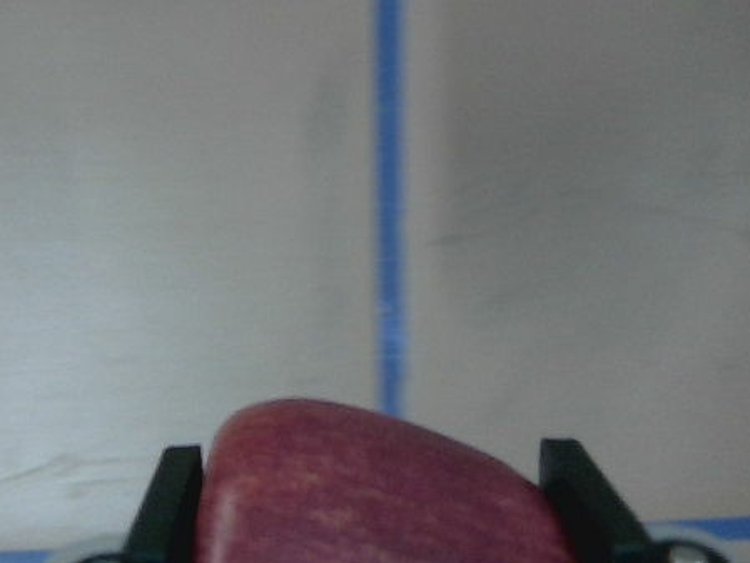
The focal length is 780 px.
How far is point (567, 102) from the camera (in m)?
0.271
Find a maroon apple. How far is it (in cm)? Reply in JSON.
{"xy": [331, 500], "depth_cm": 13.6}
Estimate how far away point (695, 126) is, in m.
0.271
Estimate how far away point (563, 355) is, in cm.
28.6
